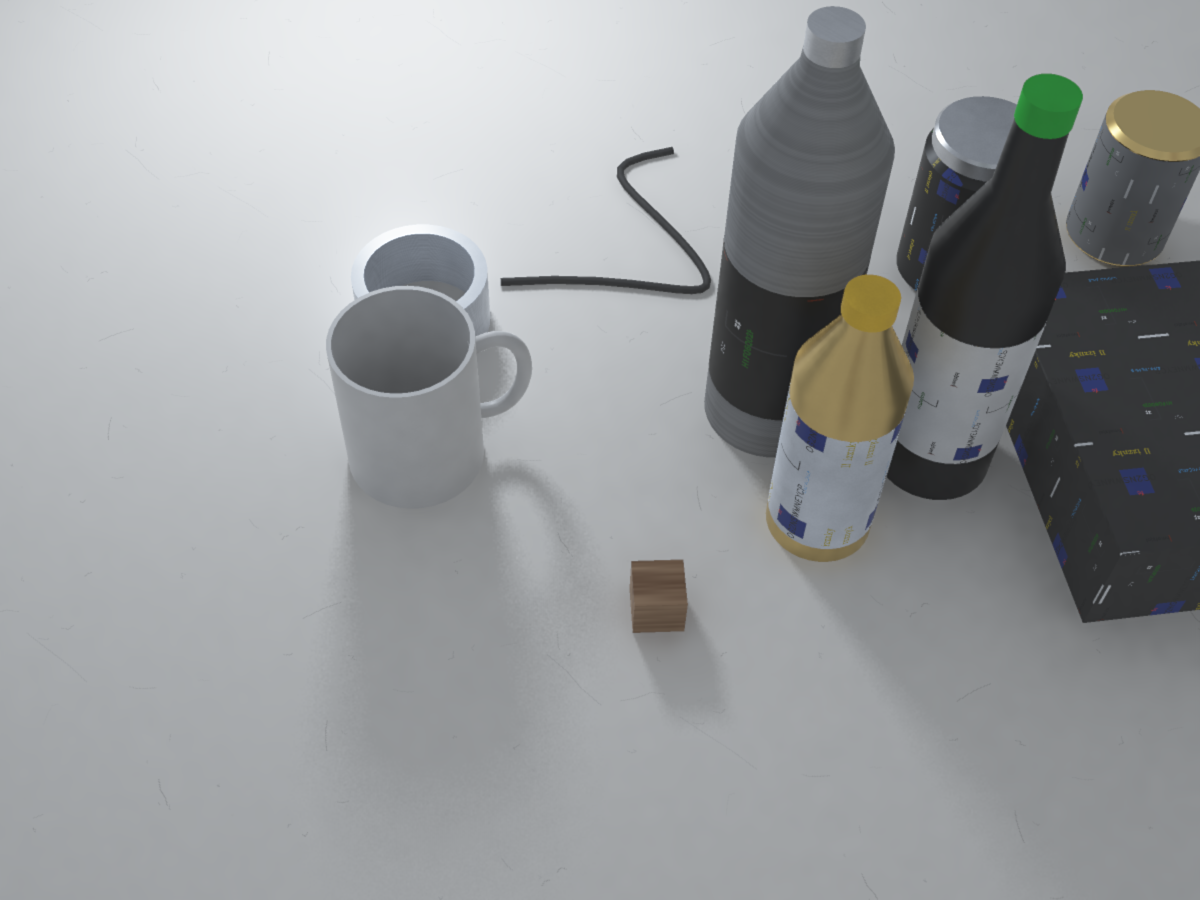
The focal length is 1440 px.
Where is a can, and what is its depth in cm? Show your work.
Location: (1136, 178)
Edges: (1088, 159), (1187, 196)
Size in the image = √((1187 − 1088)² + (196 − 159)²) = 106 px
True size ≈ 7.3 cm
Depth = focal length × true size / size in the image = 1440 × 7.3 / 106 = 99.2 cm
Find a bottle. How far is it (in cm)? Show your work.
Location: (985, 303)
Edges: (925, 261), (1050, 309)
Size in the image = √((1050 − 925)² + (309 − 261)²) = 134 px
True size ≈ 7.4 cm
Depth = focal length × true size / size in the image = 1440 × 7.4 / 134 = 79.5 cm
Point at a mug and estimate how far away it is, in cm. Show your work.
Location: (424, 425)
Edges: (357, 482), (458, 305)
Size in the image = √((458 − 357)² + (482 − 305)²) = 204 px
True size ≈ 13.4 cm
Depth = focal length × true size / size in the image = 1440 × 13.4 / 204 = 94.6 cm
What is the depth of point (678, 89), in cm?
118.3
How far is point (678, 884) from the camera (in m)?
0.78
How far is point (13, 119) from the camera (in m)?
1.15
